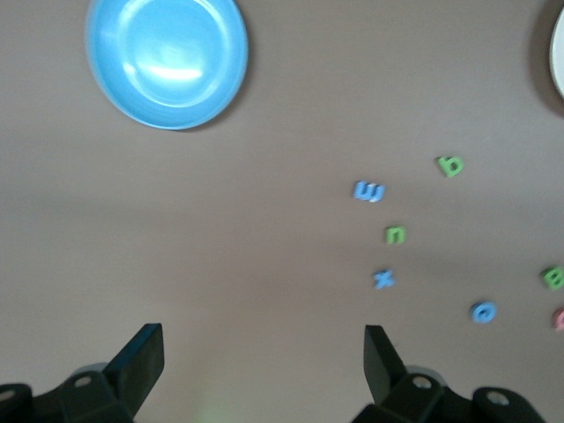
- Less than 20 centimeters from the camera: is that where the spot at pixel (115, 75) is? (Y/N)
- N.
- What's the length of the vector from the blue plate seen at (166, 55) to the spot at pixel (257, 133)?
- ~15.5 centimeters.
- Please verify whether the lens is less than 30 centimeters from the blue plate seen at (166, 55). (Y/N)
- N.
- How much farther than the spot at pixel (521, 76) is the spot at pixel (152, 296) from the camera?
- ~8.3 centimeters.
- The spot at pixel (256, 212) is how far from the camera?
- ~49.6 centimeters.
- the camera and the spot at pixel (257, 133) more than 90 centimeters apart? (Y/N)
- N.
